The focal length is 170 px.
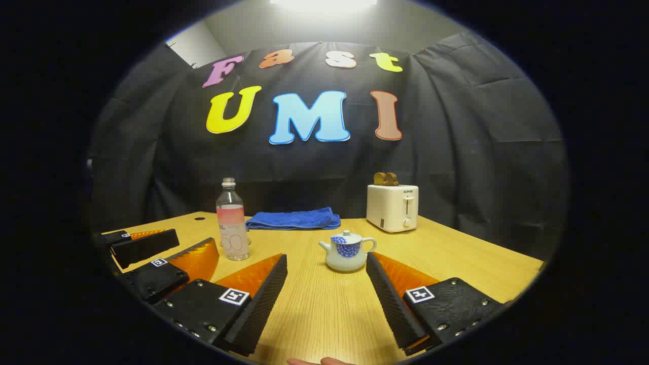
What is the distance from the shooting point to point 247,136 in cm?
62.0

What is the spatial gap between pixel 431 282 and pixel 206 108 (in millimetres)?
973

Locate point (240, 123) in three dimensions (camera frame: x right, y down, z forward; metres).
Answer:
(-0.385, -0.325, 0.613)

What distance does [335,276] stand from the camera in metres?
0.238

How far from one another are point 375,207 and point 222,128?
744 mm

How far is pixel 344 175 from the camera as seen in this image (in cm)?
61.4

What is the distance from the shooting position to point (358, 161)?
0.607 metres

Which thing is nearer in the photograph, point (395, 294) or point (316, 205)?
point (395, 294)

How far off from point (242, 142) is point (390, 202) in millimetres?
630

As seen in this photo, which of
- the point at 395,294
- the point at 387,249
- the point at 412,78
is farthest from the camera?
the point at 412,78

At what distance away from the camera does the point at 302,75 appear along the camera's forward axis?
602 millimetres

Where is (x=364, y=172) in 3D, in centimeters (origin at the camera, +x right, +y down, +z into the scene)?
(15.0, -6.3, 61.1)

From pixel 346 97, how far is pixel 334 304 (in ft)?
2.462

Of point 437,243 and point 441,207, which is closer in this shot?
point 437,243

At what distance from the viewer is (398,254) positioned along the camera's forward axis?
10.81 inches

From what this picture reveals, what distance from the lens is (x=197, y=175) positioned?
575mm

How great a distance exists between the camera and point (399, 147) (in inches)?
23.26

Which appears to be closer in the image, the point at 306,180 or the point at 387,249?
the point at 387,249

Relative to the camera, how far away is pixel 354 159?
607 mm

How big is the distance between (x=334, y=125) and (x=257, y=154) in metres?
0.342

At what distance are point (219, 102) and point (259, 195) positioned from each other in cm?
58.5

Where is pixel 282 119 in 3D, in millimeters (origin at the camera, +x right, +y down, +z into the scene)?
(-183, -319, 617)

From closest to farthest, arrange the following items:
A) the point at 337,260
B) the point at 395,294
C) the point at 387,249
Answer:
the point at 395,294 < the point at 337,260 < the point at 387,249
